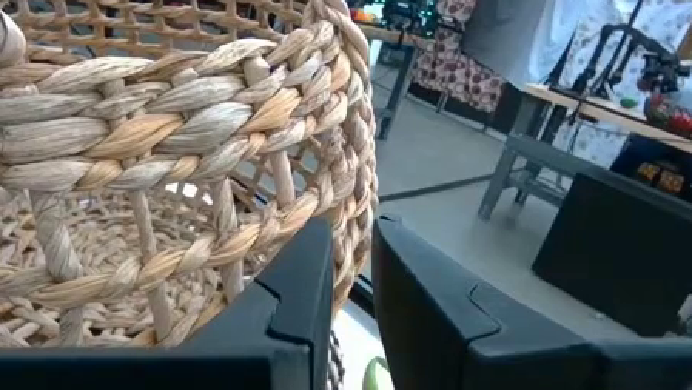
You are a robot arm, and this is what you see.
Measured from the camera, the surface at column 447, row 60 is 215 in away.
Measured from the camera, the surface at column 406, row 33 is 144 in away.
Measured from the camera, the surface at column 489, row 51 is 185 in away.
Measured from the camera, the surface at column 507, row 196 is 140 in away.
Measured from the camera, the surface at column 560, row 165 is 106 in away.
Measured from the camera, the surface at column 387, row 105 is 159 in away.
